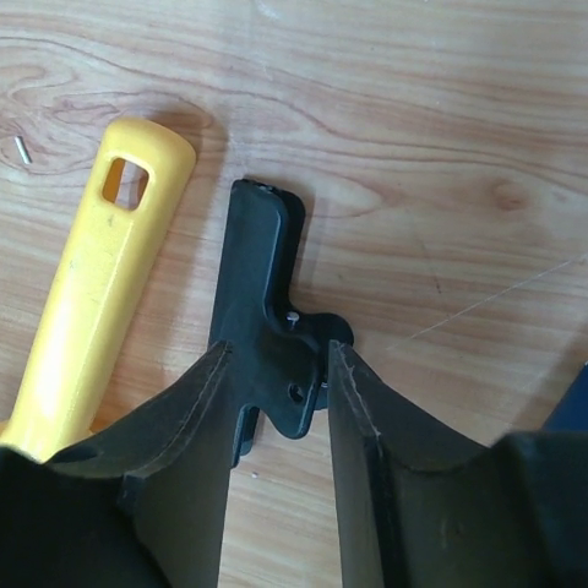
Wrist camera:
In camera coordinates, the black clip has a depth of 15.0 centimetres.
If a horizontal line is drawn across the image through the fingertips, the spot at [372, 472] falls below it.
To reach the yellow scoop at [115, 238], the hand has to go left.
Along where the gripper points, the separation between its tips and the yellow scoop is 1.8 centimetres.
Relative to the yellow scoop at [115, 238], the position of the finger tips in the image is lower.
